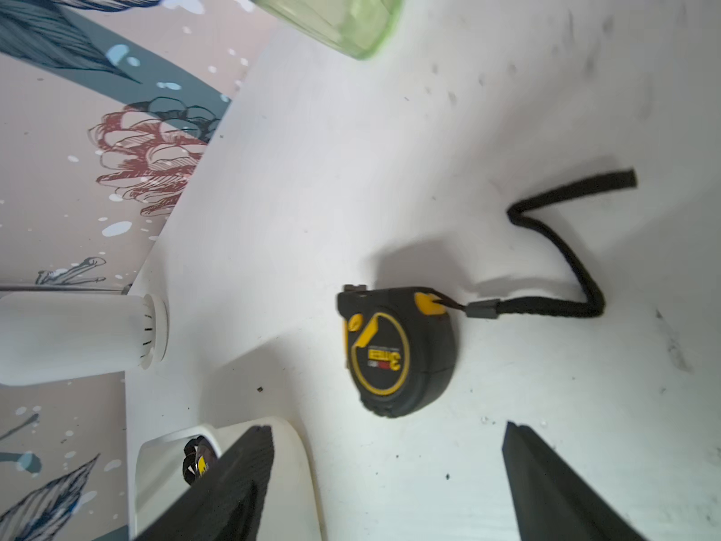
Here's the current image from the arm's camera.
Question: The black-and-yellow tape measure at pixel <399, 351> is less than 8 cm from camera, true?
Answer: No.

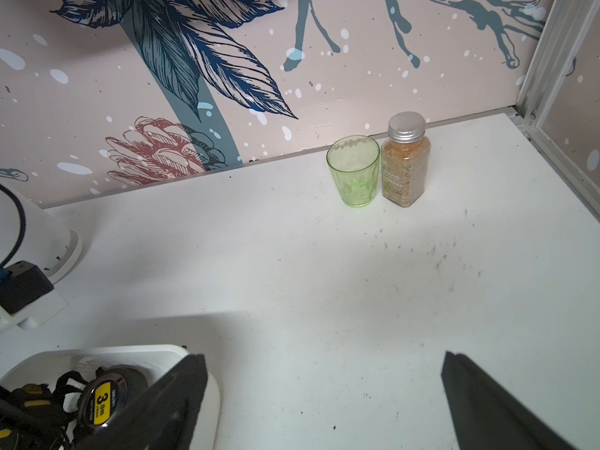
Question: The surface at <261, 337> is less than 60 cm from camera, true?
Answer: Yes.

